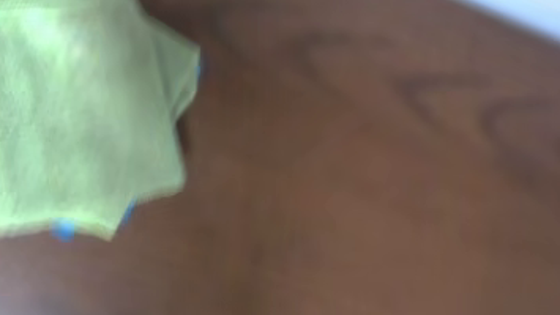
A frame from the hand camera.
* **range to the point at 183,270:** 39.6 cm
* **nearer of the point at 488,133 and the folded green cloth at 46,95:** the folded green cloth at 46,95
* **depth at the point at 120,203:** 32.1 cm
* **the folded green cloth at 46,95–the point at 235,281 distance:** 21.0 cm
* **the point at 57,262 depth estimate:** 35.9 cm
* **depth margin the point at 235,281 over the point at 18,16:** 12.7 cm
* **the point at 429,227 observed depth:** 48.8 cm
